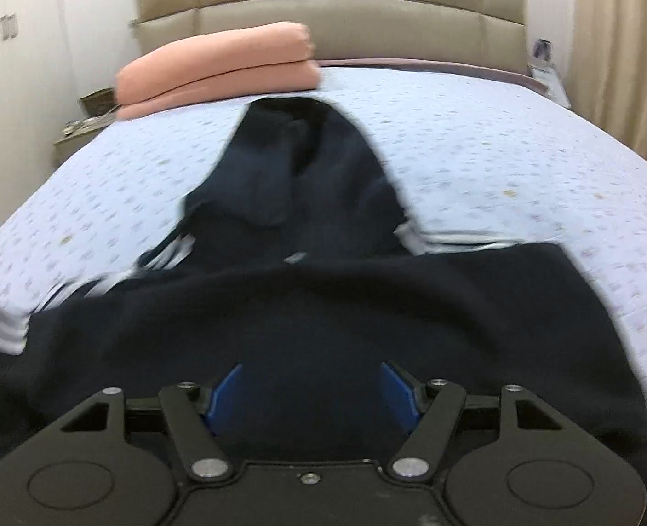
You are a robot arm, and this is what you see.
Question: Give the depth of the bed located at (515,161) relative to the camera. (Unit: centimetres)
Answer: 50.5 centimetres

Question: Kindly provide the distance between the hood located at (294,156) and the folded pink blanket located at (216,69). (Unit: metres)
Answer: 0.645 metres

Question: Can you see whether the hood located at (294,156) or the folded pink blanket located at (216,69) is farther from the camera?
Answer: the folded pink blanket

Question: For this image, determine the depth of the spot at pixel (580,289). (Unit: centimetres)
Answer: 23.0 centimetres

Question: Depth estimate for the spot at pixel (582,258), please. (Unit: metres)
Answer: 0.297 metres

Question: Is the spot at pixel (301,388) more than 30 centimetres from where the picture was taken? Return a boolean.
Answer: false

